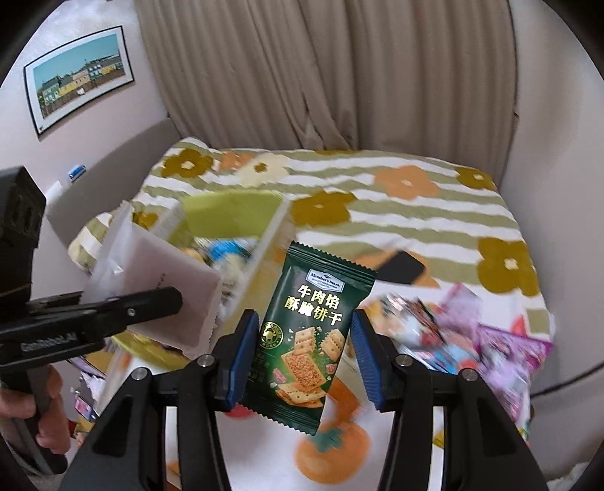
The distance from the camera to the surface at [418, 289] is 13.7 inches.
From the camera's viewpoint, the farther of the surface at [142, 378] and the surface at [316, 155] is the surface at [316, 155].
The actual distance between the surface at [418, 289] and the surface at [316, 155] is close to 38.0 inches.
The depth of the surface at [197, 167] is 42.8 inches.
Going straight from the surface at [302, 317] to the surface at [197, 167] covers 48.9 inches.
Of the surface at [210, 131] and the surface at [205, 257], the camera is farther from the surface at [210, 131].
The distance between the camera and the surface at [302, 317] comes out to 4.5 inches.
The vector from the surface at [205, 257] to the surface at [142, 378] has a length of 12.9 inches.
